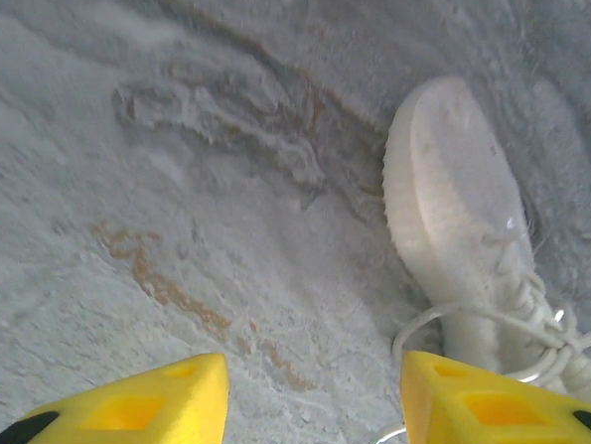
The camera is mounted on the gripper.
Let me know whether the spot at pixel [65, 206] is farther from the camera than 10 centimetres. Yes or no?
yes

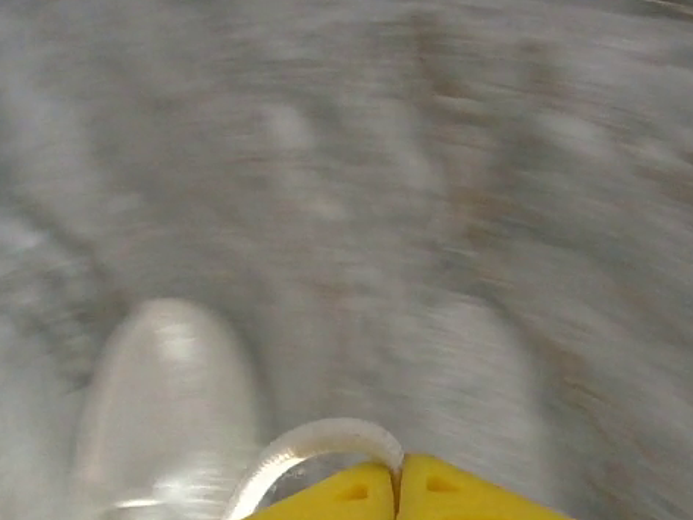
Let me know whether the spot at pixel [629, 16] is farther from the camera than 50 centimetres. Yes or no?
no

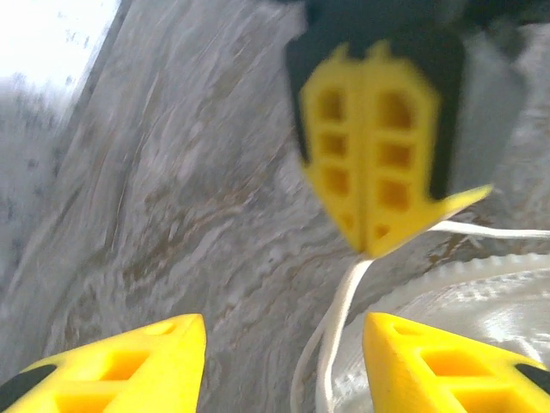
Let me know whether the spot at pixel [259, 156] is farther from the camera than 50 centimetres. Yes or no?
no

